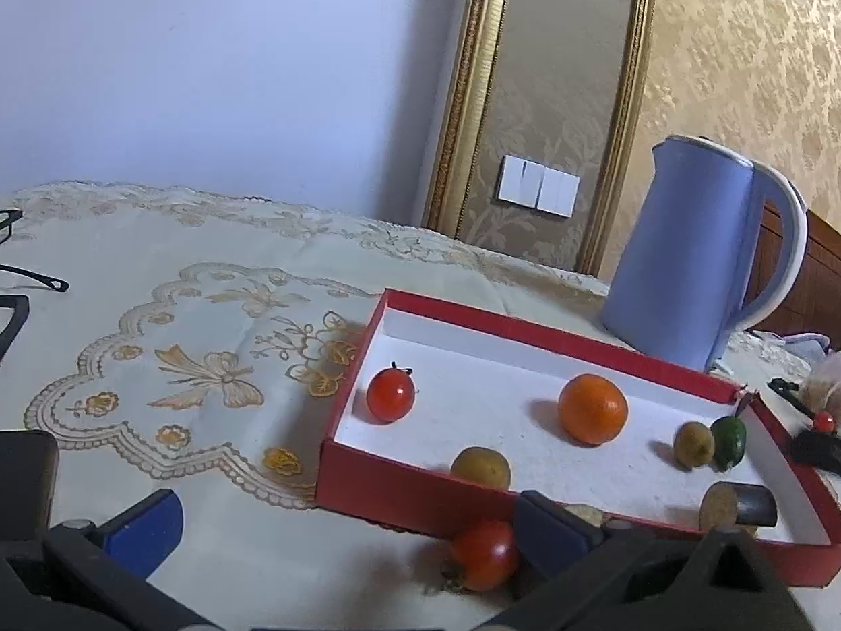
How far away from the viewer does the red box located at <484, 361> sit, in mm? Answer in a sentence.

The z-distance from the camera to the red box located at <484, 361> is 345 millimetres.

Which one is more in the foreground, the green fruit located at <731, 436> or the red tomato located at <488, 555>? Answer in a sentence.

In the depth comparison of the green fruit located at <731, 436> and the red tomato located at <488, 555>, the closer one is the red tomato.

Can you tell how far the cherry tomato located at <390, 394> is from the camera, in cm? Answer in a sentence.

Along the camera's viewing axis, the cherry tomato located at <390, 394> is 25.2 centimetres out.

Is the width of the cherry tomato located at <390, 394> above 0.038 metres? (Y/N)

N

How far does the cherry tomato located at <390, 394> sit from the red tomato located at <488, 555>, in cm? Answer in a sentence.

The real-world distance between the red tomato located at <488, 555> and the cherry tomato located at <390, 394> is approximately 10.6 centimetres.

